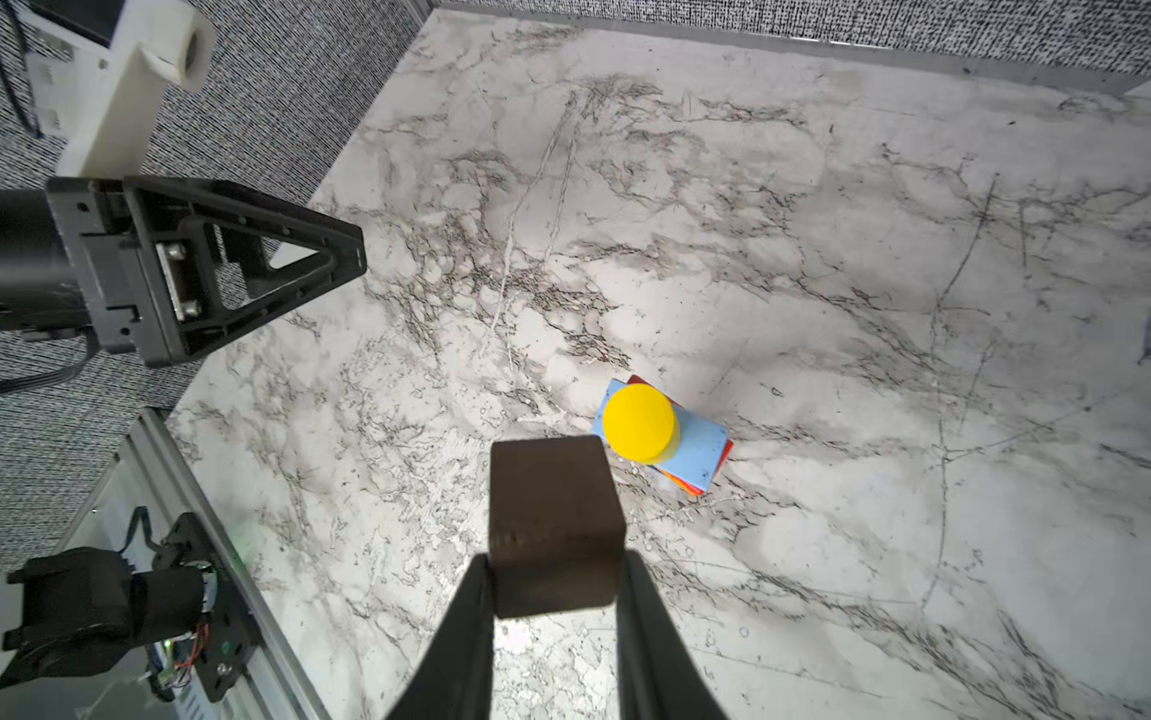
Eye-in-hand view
[request] Which is further off, the yellow cylinder or the dark brown block?
[reply] My answer is the yellow cylinder.
[request] Ignore everything else; how wide is the dark brown block? In mm, please.
[reply] 29 mm, roughly.
